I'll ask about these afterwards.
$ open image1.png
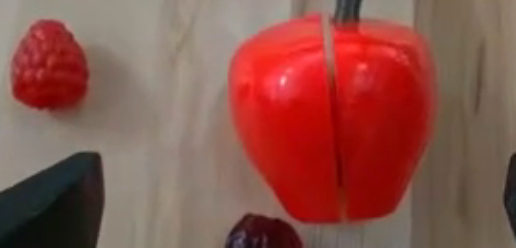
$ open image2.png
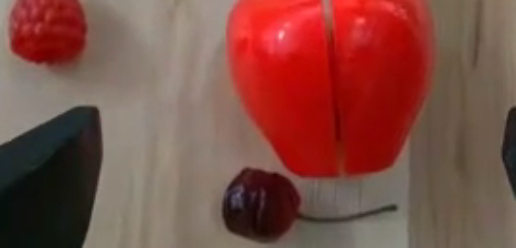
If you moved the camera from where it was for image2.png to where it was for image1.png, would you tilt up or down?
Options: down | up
up

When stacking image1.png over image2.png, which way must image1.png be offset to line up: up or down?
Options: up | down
up

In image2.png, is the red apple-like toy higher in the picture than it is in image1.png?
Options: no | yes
yes

